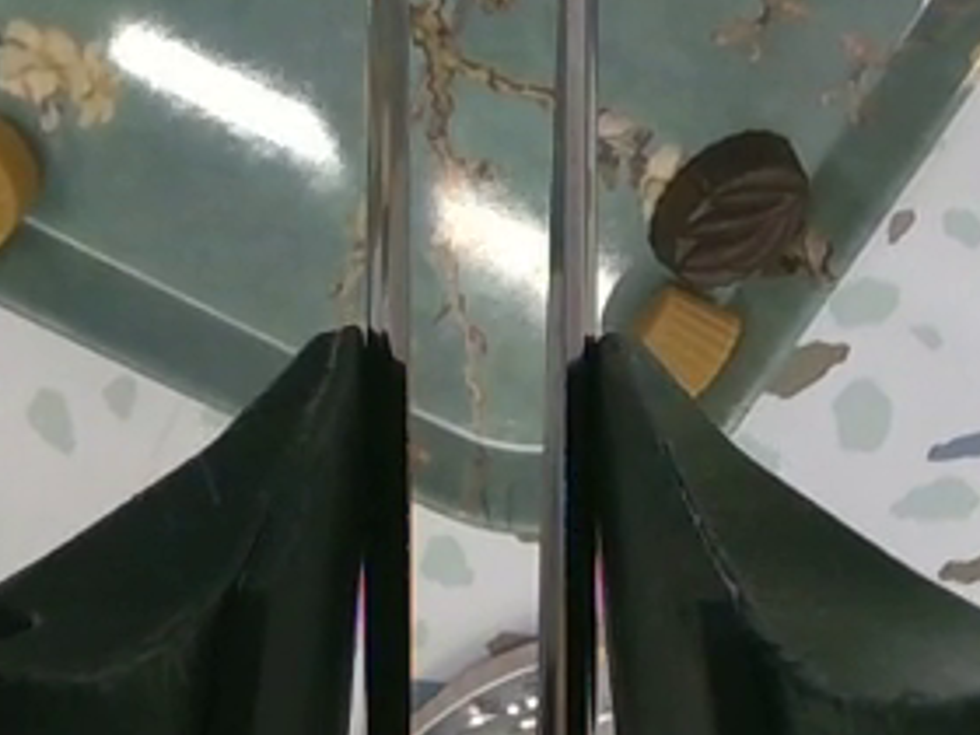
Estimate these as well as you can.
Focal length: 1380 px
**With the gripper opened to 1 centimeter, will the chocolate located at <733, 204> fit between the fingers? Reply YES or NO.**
NO

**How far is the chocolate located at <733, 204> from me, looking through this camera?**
Close to 27.8 centimeters.

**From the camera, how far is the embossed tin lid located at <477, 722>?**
About 33.4 centimeters from the camera.

